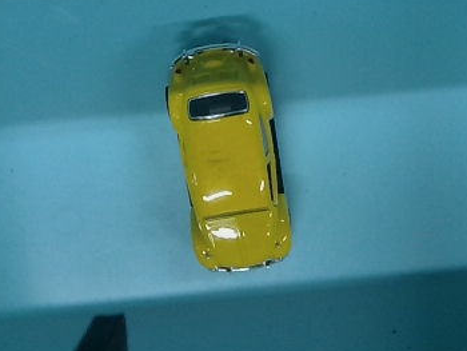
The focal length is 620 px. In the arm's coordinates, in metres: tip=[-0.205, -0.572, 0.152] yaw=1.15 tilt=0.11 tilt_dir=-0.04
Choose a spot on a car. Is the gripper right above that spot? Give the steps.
Car: at (216, 94)
Going straight down, the gripper lands at: (281, 179)
Offset right in the image: about -0.027 m
Offset up in the image: about 0.043 m
Image right, in the arm's axes = (cos(yaw), sin(yaw)) = (cos(1.15), sin(1.15)) = (0.408, 0.913)
Image up, in the arm's axes = (-sin(yaw), cos(yaw)) = (-0.913, 0.408)
Move = offset right * image right + offset up * image up = -0.027 * (0.408, 0.913) + 0.043 * (-0.913, 0.408) = (-0.050, -0.007) m
Goal = tip + move = (-0.205, -0.572) + (-0.050, -0.007) = (-0.255, -0.579) m
Distance to move = sqrt((-0.050)^2 + (-0.007)^2) = 0.050 m
Lined up (within 0.02 m)? 0.050 >= 0.02, so no
